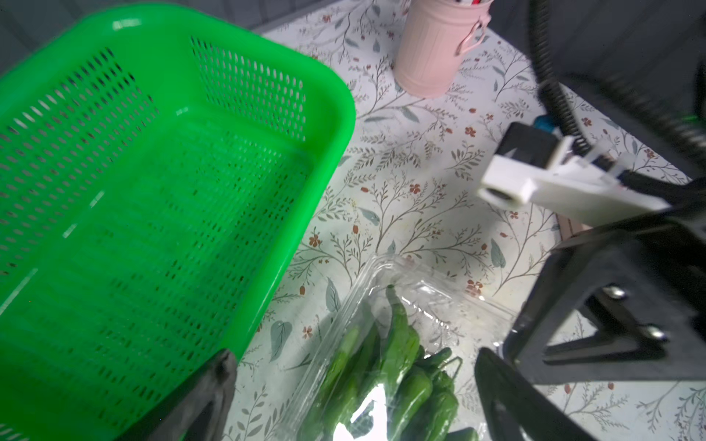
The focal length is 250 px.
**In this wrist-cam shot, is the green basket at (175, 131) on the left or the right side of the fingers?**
Left.

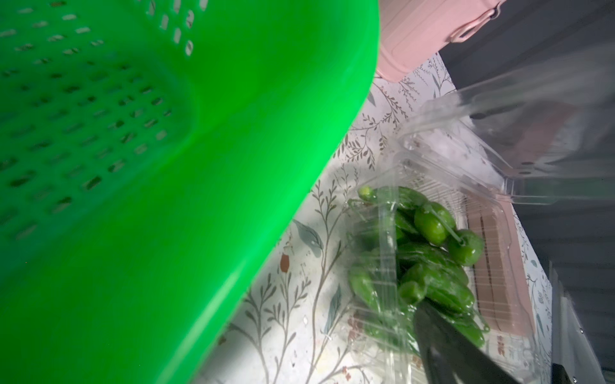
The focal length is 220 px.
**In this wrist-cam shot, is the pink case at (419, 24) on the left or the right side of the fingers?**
Right.

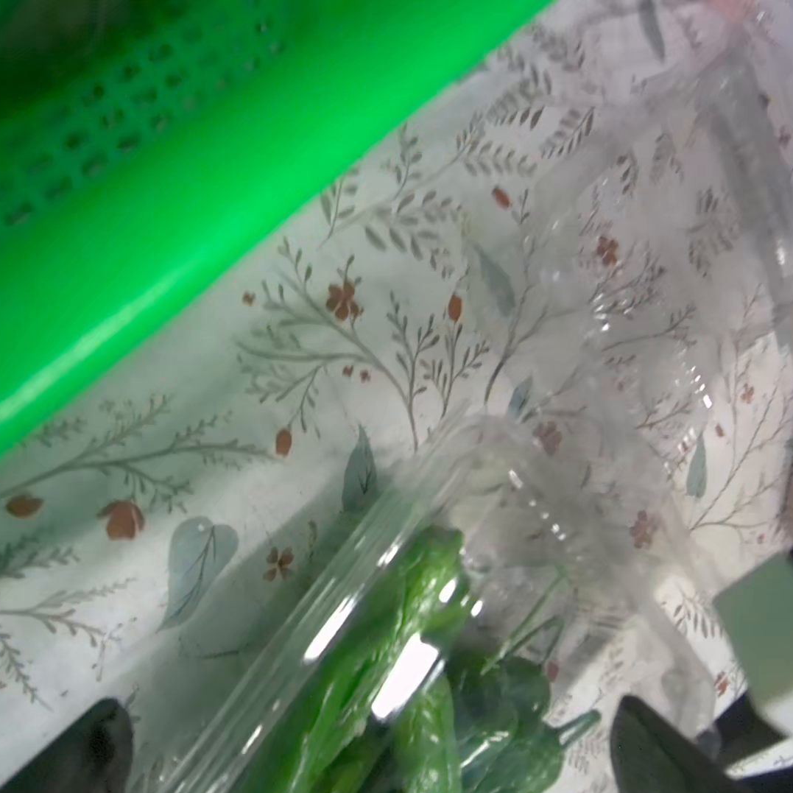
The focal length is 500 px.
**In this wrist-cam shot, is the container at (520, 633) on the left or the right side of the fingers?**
Right.

